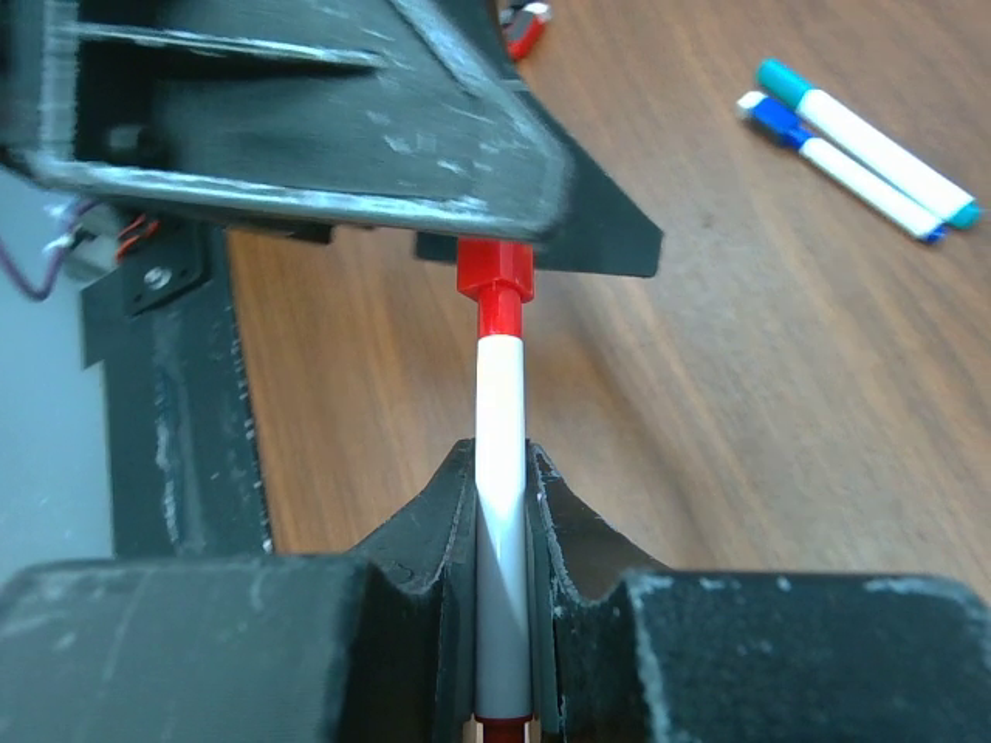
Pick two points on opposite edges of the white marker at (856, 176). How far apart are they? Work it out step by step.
Actual size ≈ 11.1 cm
Edges: (742, 97), (942, 236)
Size in pixels = √((942 - 742)² + (236 - 97)²) = 244 px
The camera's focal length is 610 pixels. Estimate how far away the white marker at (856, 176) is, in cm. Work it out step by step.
Distance from the camera = focal length × actual size / size in pixels = 610 × 11.1 / 244 = 27.8 cm
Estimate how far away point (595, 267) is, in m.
0.17
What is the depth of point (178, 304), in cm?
40.9
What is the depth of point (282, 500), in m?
0.34
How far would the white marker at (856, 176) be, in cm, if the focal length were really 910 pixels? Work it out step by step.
Distance from the camera = focal length × actual size / size in pixels = 910 × 11.1 / 244 = 41.4 cm
